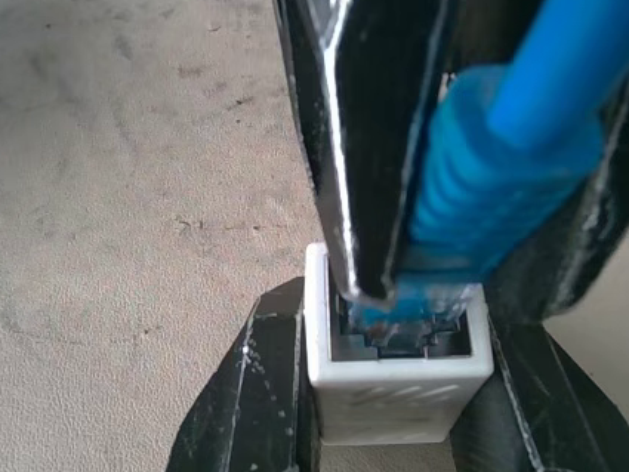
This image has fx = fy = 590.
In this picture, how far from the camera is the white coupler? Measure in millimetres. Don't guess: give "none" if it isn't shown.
73mm.

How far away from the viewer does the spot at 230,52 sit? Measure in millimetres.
143mm.

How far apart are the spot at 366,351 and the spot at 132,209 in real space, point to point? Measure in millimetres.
67mm.

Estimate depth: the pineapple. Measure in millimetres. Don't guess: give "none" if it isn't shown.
none

